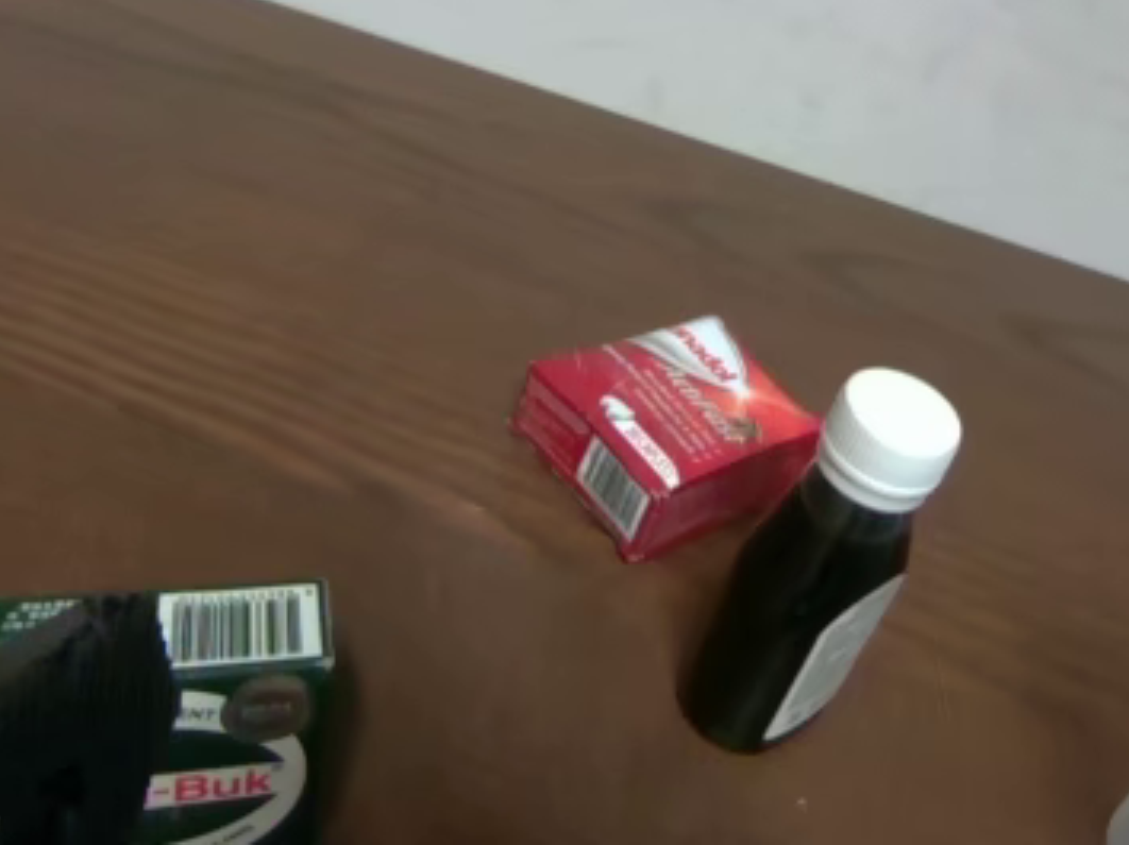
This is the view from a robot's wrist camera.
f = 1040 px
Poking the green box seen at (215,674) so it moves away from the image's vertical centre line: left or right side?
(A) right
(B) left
A
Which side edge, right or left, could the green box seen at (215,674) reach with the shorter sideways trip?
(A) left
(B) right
A
